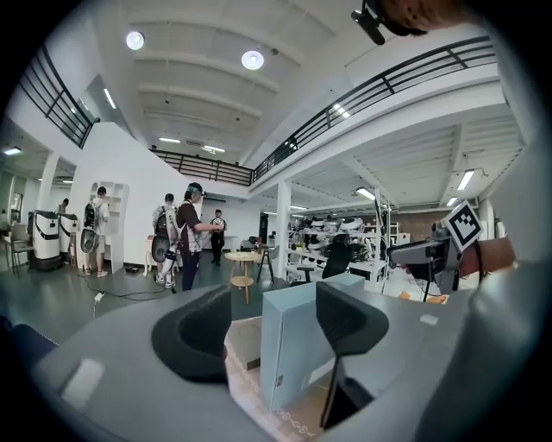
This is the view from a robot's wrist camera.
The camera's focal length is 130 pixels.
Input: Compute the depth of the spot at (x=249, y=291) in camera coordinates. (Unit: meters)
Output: approx. 2.146m
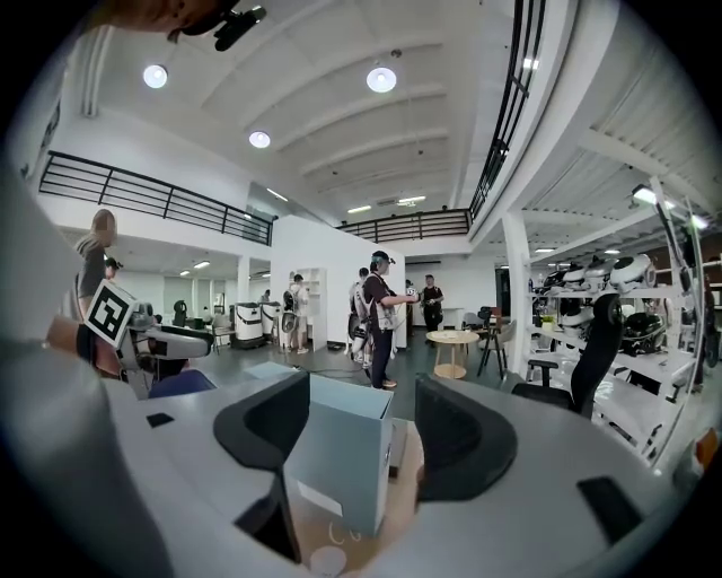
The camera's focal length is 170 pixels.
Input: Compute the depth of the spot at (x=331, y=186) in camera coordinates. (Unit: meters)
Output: approx. 6.669m
